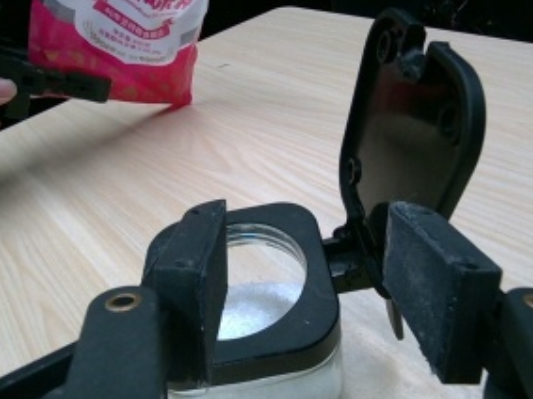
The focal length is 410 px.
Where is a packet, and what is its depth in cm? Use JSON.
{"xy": [113, 29], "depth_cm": 33.6}
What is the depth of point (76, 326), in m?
0.251
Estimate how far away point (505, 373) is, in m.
0.067
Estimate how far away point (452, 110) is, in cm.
9.1
